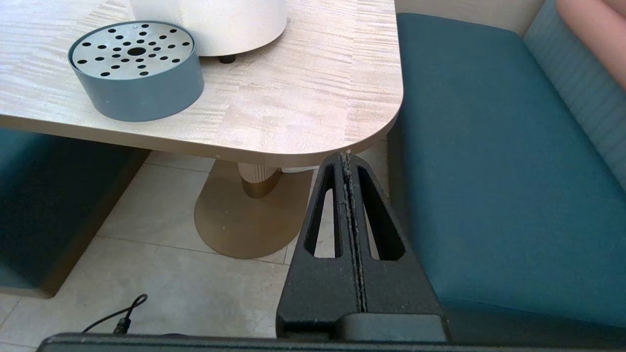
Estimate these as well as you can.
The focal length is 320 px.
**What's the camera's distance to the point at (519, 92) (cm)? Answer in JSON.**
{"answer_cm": 97.8}

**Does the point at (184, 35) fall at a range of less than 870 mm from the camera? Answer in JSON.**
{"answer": true}

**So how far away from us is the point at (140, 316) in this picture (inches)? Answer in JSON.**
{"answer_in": 35.7}

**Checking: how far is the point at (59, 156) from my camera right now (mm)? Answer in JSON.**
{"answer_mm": 816}

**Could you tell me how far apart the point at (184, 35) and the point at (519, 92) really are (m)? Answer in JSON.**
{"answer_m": 1.009}

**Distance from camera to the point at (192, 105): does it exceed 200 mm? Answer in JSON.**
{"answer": true}

